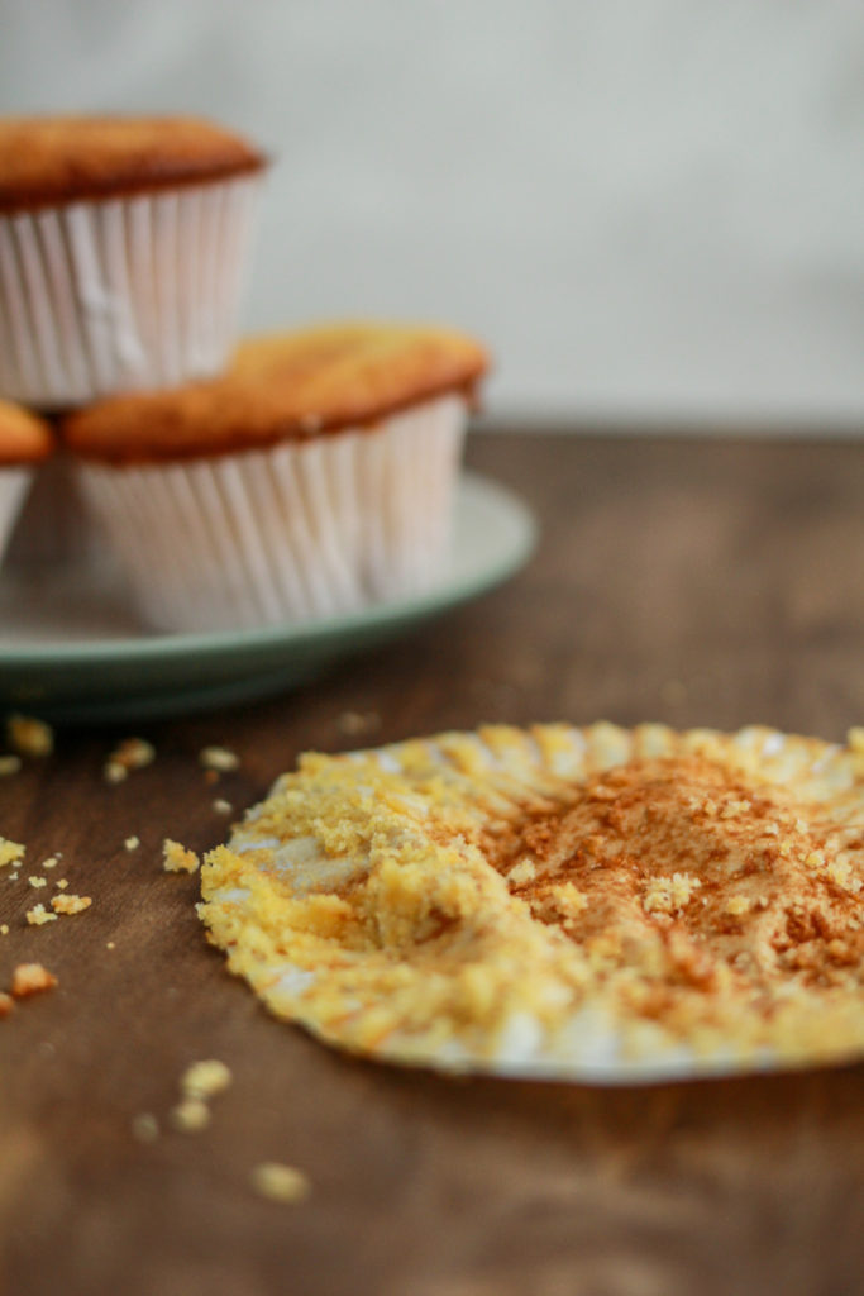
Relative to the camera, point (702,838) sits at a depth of 11.3 inches.
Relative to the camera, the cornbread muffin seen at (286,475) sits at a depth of 14.3 inches.
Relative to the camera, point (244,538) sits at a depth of 14.6 inches.
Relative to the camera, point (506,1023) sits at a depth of 9.9 inches.
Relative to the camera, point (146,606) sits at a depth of 15.0 inches.
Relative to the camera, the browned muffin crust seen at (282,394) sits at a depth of 14.2 inches.
